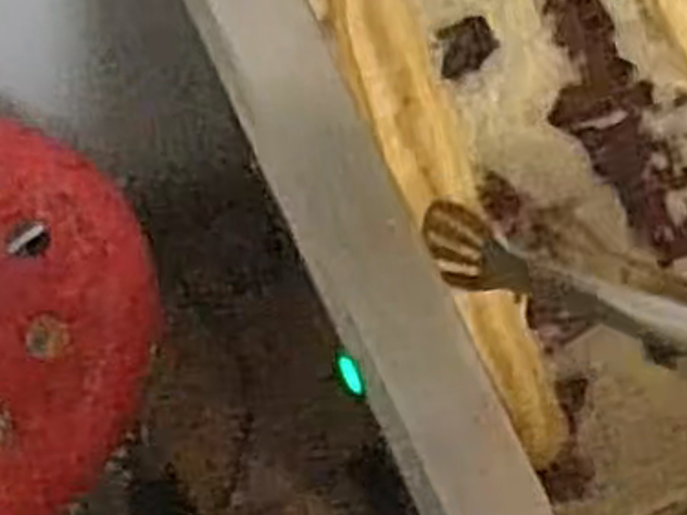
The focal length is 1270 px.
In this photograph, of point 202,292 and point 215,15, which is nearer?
point 215,15

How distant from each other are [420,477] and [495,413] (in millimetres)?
44

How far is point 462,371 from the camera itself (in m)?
0.573

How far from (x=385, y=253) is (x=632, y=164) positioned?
0.723 feet

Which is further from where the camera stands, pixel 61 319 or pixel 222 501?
pixel 222 501

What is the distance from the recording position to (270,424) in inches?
48.46

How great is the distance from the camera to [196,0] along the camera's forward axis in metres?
0.617

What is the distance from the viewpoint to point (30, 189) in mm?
808

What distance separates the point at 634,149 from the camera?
2.434ft

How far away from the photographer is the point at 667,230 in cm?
72.7

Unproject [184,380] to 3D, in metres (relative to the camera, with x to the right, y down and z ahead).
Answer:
(-0.146, 0.113, 1.198)

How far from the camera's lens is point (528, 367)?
0.688m

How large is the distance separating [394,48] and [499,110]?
0.071m

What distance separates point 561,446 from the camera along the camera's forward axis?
687mm

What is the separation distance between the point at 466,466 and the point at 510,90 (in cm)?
27.0

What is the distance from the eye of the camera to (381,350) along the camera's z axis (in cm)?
57.0

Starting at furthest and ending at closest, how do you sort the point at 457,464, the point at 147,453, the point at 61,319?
the point at 147,453 → the point at 61,319 → the point at 457,464

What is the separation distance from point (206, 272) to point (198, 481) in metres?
0.193

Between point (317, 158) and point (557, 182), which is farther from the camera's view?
point (557, 182)

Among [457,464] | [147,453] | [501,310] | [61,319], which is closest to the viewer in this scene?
[457,464]

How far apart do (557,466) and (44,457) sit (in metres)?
0.309

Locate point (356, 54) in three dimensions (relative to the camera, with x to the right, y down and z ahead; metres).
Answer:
(0.007, -0.120, 0.744)

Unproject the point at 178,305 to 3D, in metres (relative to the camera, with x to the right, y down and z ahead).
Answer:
(-0.152, 0.044, 1.195)
